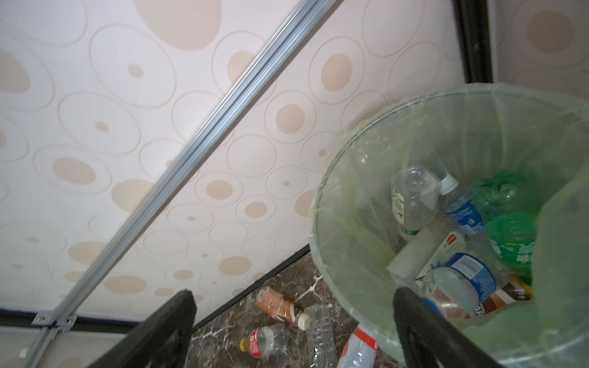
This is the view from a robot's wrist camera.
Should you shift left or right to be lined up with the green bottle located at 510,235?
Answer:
Going by the photo, right.
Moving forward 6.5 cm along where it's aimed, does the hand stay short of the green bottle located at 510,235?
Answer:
Yes.
